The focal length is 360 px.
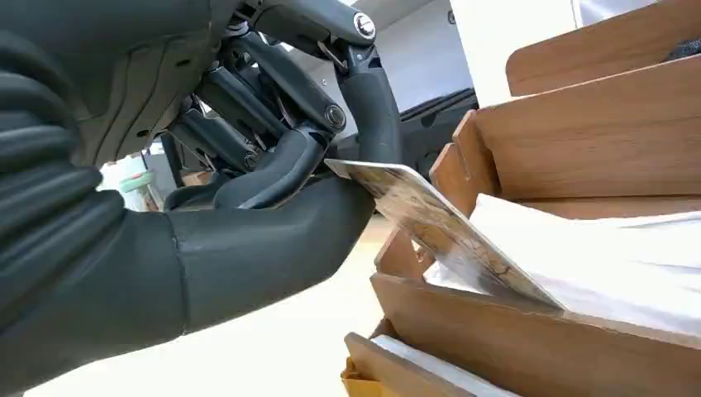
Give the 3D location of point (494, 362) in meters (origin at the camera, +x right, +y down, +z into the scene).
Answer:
(0.041, 0.048, 0.107)

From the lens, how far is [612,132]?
0.136 meters

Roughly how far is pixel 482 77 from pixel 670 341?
23.7 cm

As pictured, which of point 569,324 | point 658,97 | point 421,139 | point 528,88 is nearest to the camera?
point 569,324

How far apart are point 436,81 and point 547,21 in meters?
0.188

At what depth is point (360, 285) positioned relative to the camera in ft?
0.987

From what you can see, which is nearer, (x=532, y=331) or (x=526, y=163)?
(x=532, y=331)

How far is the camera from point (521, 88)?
0.182m

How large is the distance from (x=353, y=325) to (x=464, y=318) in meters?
0.157

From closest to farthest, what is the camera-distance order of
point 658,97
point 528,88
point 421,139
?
1. point 658,97
2. point 528,88
3. point 421,139

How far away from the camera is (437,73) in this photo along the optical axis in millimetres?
500

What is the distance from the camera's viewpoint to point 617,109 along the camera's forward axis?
13.1 cm

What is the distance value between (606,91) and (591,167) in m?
0.031

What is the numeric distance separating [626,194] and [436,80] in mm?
400

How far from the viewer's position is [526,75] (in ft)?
0.584

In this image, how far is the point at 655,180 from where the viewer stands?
134mm

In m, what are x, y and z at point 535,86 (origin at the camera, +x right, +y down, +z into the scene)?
(0.088, -0.059, 0.177)

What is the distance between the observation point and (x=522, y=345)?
96mm

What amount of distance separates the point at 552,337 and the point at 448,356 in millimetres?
44

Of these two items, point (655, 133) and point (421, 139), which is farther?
point (421, 139)

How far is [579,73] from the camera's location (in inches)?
6.35

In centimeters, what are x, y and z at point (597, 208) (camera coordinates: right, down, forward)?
(9.8, 0.2, 14.6)

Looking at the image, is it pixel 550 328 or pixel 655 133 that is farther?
pixel 655 133
